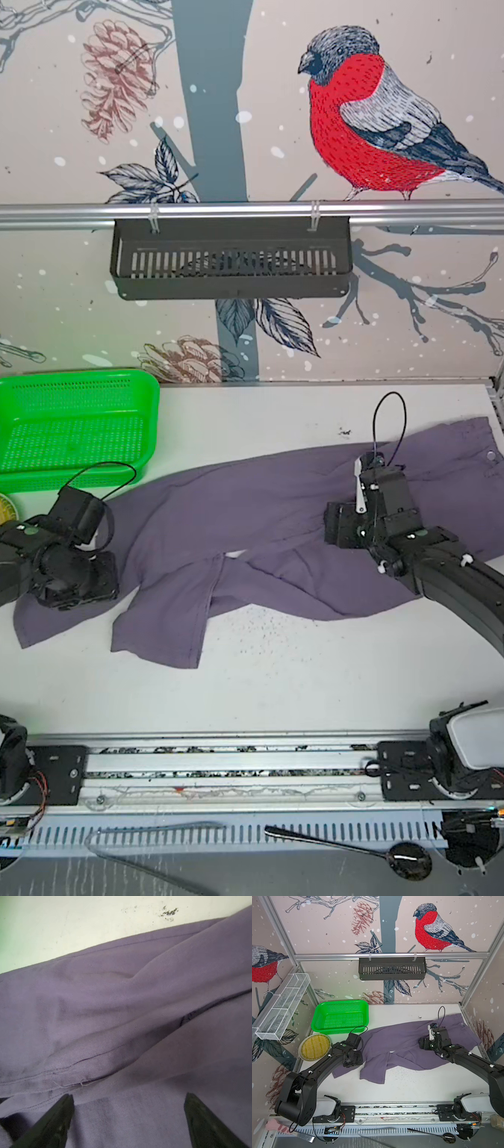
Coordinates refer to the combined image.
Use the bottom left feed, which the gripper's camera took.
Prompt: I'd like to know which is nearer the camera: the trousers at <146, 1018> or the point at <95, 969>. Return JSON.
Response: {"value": "trousers at <146, 1018>"}

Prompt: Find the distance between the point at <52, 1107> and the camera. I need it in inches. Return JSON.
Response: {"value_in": 3.1}

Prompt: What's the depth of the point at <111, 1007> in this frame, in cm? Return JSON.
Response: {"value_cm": 20.4}

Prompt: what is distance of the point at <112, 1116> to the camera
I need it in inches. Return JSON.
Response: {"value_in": 6.5}

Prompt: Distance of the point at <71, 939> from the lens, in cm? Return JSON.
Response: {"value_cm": 27.1}

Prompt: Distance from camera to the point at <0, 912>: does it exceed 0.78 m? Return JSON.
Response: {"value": false}

